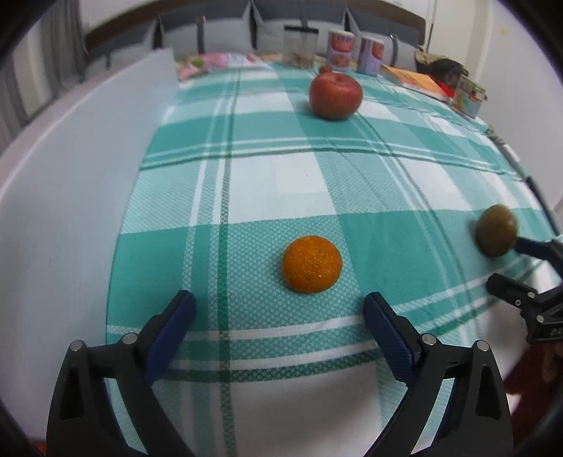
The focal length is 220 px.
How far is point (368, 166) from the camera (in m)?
0.19
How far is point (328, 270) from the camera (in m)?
0.10
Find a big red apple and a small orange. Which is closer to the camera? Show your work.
Big red apple: pixel (335, 94), depth ≈ 20.6 cm
Small orange: pixel (311, 265), depth ≈ 10.5 cm
Comparison: 10.5 < 20.6
Closer: small orange
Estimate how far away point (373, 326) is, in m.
0.10
